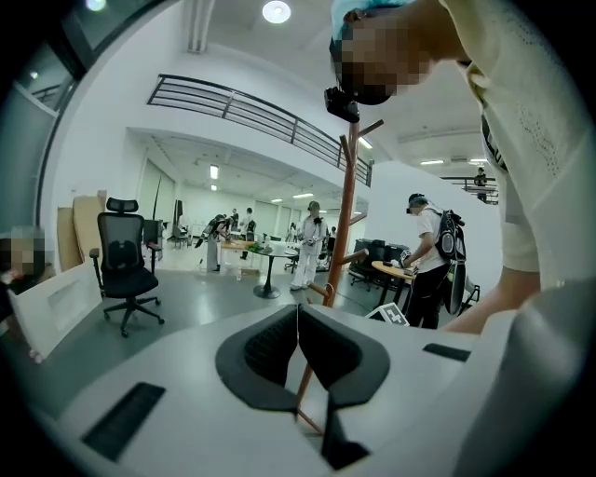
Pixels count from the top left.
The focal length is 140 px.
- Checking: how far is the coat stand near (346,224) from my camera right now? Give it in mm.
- The camera is 382 millimeters from the coat stand near (346,224).
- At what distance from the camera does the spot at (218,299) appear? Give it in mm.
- About 1897 millimeters.
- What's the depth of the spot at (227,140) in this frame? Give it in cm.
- About 221.3 centimeters from the camera.
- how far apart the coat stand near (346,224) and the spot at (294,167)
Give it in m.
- It's about 3.169 meters.
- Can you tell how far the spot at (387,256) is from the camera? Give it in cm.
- 324.8 centimeters or so.
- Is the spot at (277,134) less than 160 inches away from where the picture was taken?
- Yep.
